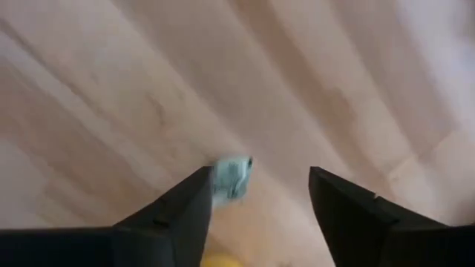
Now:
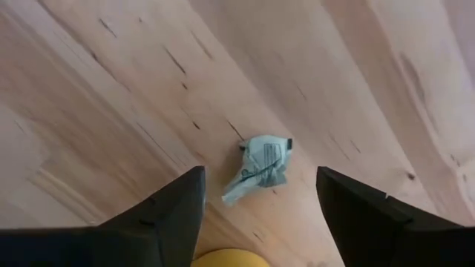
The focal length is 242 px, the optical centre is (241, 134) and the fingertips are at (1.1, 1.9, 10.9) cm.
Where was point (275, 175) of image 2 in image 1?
[238, 189]
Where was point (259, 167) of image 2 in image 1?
[225, 182]
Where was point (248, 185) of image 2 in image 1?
[217, 198]
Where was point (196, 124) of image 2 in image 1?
[172, 151]
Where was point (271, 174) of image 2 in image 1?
[235, 188]
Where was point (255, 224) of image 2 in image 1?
[228, 232]
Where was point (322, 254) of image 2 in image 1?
[286, 255]
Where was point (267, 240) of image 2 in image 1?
[240, 245]
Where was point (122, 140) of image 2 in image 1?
[111, 167]
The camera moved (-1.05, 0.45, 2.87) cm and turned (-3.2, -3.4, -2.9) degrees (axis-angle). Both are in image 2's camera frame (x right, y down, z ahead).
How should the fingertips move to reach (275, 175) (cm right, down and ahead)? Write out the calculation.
Same point in image 1: (238, 189)
Lens distortion: small
With the camera's turn undone = (238, 189) rotated by (3.2, 3.4, 2.9) degrees = (250, 175)
Parallax in x = 250 - 275 = -25 px
Pixels from centre = 250 - 241 = 9 px
Depth = (focal length * move right - pixels from centre * move ahead) / parallax = (242 * (-1.05) - 9 * 2.87) / (-25) = (-254.1 - 25.83) / (-25) = -279.93 / (-25) = 11.2 cm
Right of the camera = (x - centre x) * depth / focal length = (275 - 241) * 11.2 / 242 = 1.6 cm
Down from the camera = (y - centre y) * depth / focal length = (175 - 134) * 11.2 / 242 = 1.9 cm
From the fingertips = (right, down, depth) - fingertips = (1.6, 1.9, 11.2) - (1.1, 1.9, 10.9) = (0.5, 0.0, 0.3) cm
Would closing now pinch that exact spot? yes
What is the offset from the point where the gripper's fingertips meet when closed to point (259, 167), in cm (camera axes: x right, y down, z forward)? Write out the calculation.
Same point in image 1: (225, 182)
Lens distortion: small
With the camera's turn undone = (225, 182) rotated by (3.2, 3.4, 2.9) degrees = (237, 167)
Parallax in x = 237 - 259 = -22 px
Pixels from centre = 237 - 241 = -4 px
Depth = (focal length * move right - pixels from centre * move ahead) / parallax = (242 * (-1.05) - (-4) * 2.87) / (-22) = (-254.1 - (-11.48)) / (-22) = -242.62 / (-22) = 11.0 cm
Right of the camera = (x - centre x) * depth / focal length = (259 - 241) * 11.0 / 242 = 0.8 cm
Down from the camera = (y - centre y) * depth / focal length = (167 - 134) * 11.0 / 242 = 1.5 cm
From the fingertips = (right, down, depth) - fingertips = (0.8, 1.5, 11.0) - (1.1, 1.9, 10.9) = (-0.3, -0.4, 0.1) cm
Would closing now pinch that exact spot? yes
